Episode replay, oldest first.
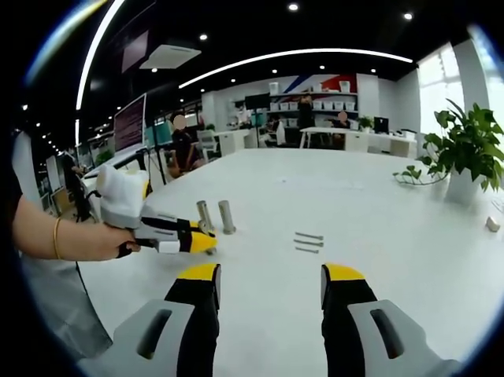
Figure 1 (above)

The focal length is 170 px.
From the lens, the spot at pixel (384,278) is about 167 mm away.
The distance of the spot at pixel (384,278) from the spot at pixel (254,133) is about 4212 mm.
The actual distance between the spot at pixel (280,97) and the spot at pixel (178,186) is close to 5448 mm.
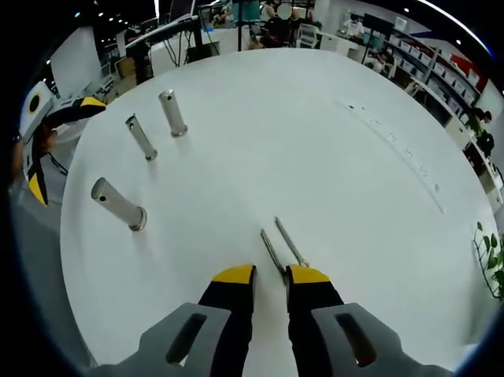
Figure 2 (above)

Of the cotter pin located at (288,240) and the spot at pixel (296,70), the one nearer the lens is the cotter pin located at (288,240).
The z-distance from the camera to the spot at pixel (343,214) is 148 mm.
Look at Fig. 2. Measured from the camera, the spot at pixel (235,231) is 137 mm away.
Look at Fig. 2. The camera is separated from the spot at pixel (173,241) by 129 mm.
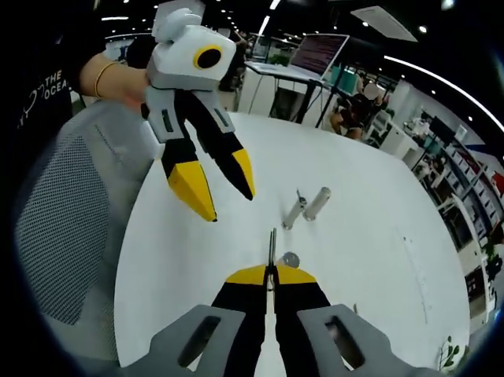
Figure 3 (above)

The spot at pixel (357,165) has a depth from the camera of 474 mm.
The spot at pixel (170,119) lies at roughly 108 mm from the camera.
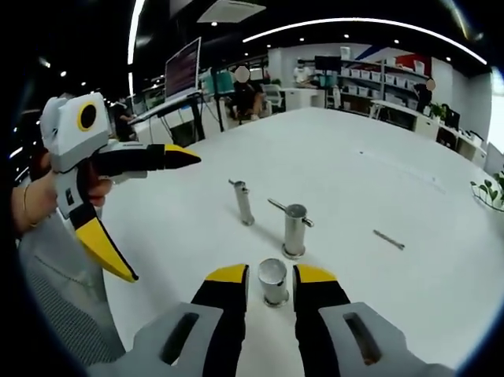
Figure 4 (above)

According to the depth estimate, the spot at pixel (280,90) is 3203 mm from the camera.
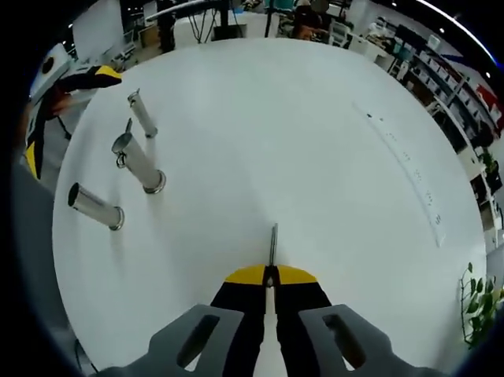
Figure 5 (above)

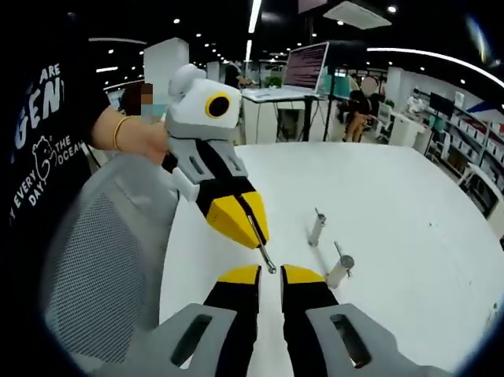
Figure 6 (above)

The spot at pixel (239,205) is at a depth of 132 mm.
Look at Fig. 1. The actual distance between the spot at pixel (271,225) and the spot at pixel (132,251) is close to 257 mm.
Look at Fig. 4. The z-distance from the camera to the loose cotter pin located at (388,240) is 166 mm.
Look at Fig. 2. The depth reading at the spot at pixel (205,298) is 66 mm.
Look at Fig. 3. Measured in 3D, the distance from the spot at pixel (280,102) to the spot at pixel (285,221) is 2262 mm.
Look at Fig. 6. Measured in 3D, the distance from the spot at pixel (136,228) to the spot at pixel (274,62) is 5474 mm.
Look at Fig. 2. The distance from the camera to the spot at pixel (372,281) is 114 mm.
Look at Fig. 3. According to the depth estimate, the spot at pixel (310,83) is 490 mm from the camera.
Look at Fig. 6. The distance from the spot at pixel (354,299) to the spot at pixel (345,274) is 66 mm.
